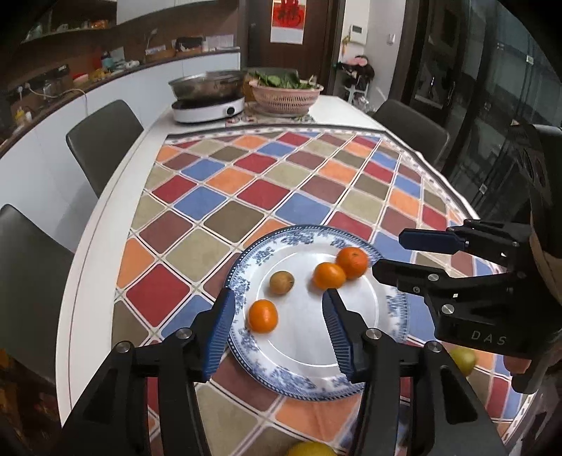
- Grasp planning: width of the small tan fruit located at (281,281)? I need it in cm. Return JSON.
- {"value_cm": 2.7}
- The metal pot located at (211,84) — depth? I need it in cm. Return JSON.
- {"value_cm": 48.0}
- Tell me which of the small tan fruit located at (281,281) and the plate located at (291,360) sits nearer to the lens. Return JSON.
- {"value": "plate"}
